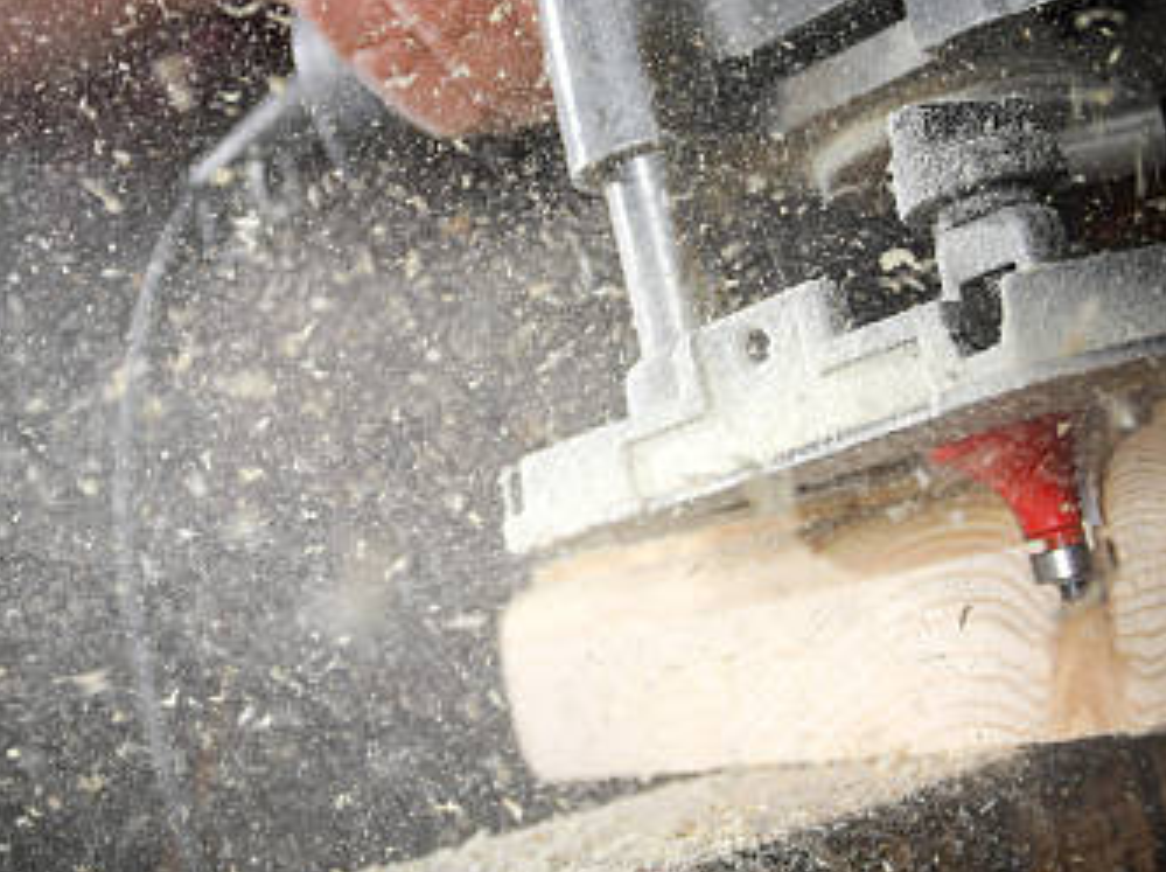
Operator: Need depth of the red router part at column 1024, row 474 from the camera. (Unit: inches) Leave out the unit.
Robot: 10.0
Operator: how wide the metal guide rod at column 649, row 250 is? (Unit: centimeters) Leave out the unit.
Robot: 1.0
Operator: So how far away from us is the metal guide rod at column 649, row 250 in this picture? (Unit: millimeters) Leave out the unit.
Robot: 254
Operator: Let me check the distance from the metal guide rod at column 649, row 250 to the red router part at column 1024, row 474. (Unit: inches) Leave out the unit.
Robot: 3.0
